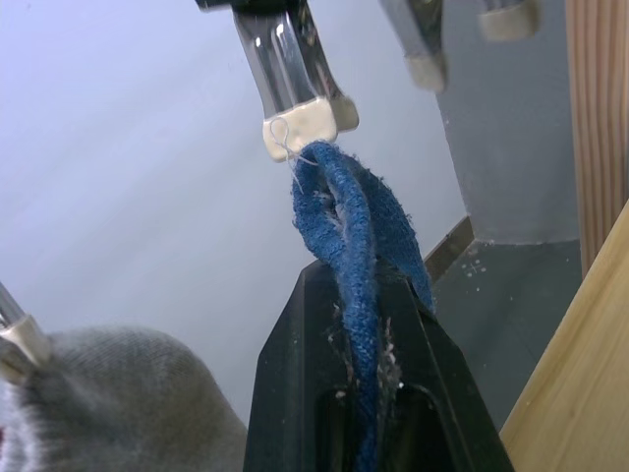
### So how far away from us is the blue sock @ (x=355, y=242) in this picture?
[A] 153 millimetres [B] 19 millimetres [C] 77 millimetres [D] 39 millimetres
C

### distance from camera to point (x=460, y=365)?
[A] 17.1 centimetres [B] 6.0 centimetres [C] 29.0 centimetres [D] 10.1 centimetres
B

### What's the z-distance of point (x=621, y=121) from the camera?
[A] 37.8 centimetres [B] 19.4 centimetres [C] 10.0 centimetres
A

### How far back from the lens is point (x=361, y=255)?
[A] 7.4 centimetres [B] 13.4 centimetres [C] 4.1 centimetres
A

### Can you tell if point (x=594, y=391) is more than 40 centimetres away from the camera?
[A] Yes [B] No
B

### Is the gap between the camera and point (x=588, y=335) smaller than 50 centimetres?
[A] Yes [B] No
A

